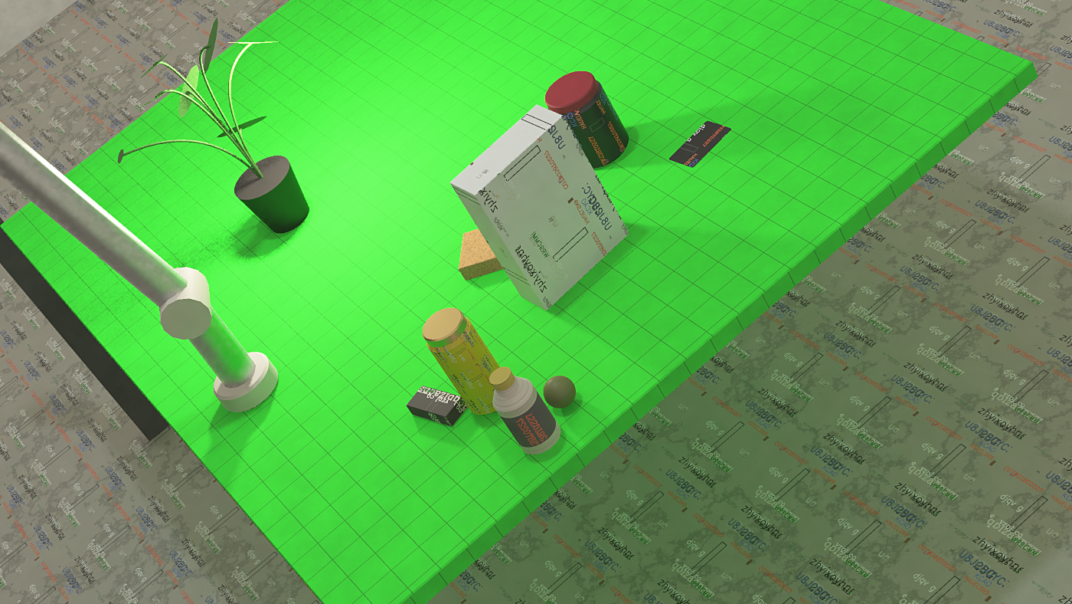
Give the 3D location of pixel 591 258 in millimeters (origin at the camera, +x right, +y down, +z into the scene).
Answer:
(77, -60, 2816)

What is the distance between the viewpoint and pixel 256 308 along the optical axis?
10.236 feet

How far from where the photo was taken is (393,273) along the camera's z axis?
3026 mm

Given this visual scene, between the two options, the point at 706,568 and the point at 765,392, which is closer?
the point at 706,568

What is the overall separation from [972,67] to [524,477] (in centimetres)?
83.9

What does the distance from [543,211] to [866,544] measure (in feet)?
2.559

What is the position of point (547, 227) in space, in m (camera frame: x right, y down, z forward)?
(0.015, -0.102, 2.753)

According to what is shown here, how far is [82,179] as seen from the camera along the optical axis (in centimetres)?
366.3

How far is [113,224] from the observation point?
9.041 feet

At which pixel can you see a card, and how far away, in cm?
(700, 144), 291.5 cm

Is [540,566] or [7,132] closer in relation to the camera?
[7,132]

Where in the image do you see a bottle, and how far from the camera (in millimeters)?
(524, 411), 2553 millimeters

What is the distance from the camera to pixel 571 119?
2921mm

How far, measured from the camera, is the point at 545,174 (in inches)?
107.17

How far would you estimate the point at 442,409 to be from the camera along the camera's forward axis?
2.714m

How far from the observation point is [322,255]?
3143mm

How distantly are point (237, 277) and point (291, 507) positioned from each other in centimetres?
57.7

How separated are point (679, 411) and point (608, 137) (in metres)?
0.694

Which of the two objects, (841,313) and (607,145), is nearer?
(607,145)
